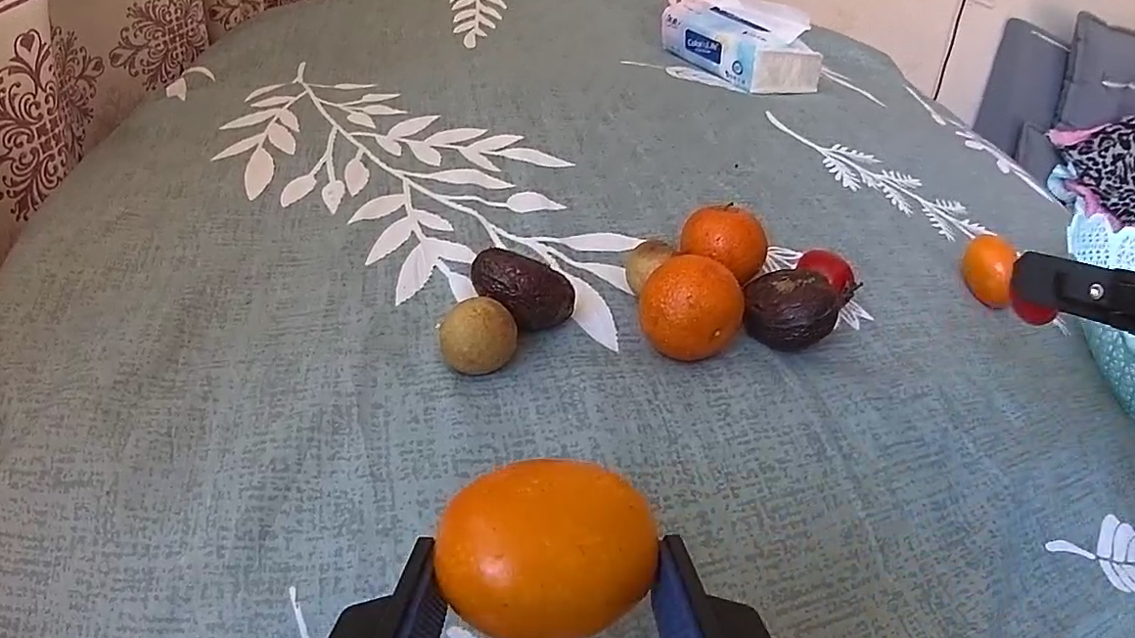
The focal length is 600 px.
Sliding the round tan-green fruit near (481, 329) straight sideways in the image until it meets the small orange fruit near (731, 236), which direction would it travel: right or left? Right.
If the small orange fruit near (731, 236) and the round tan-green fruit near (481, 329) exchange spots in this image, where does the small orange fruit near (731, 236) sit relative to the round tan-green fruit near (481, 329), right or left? Left.
